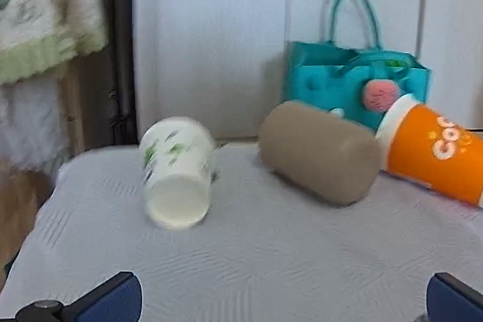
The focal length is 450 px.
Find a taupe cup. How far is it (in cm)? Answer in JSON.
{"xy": [319, 158], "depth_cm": 39.2}
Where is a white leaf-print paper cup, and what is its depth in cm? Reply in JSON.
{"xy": [179, 170], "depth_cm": 34.3}
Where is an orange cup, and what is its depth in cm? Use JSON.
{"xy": [445, 155], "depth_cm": 41.5}
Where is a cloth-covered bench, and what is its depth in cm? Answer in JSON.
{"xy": [334, 282], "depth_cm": 30.6}
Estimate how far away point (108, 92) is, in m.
1.178
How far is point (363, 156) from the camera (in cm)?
39.3
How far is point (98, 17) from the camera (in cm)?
83.5
